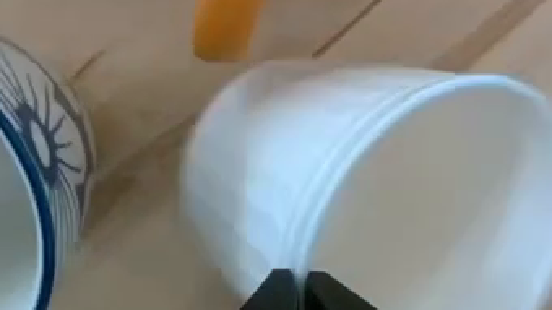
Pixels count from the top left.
* **the white cup at x=393, y=197 sideways correction:** 1.2 inches to the right
* **forward reach from the jaw tips to the white cup at x=393, y=197:** 2.0 inches
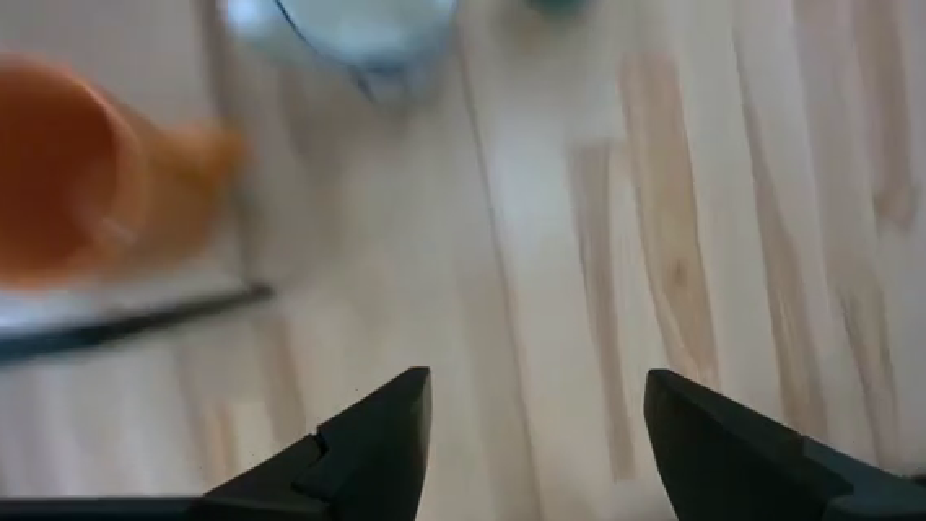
* **the orange cup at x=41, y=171 sideways correction:** 8.7 inches to the left
* **forward reach from the jaw tips to the orange cup:** 5.9 inches
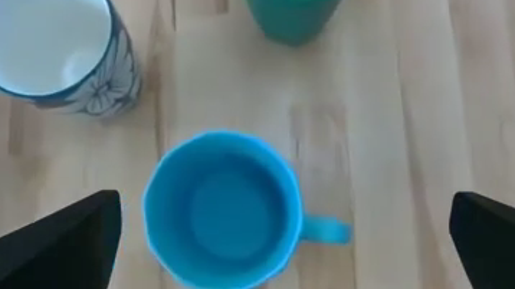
* **the blue mug at x=220, y=212 sideways correction:** 1.1 inches to the left
* **forward reach from the jaw tips to the blue mug at x=220, y=212:** 8.0 inches
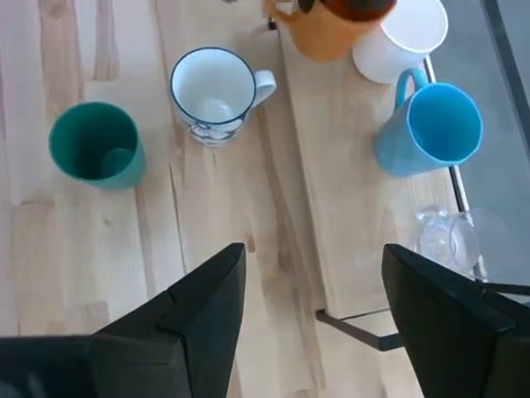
* **the patterned mug at x=212, y=93 sideways correction:** 3.8 inches to the left
* **forward reach from the jaw tips to the blue mug at x=432, y=127:** 12.8 inches
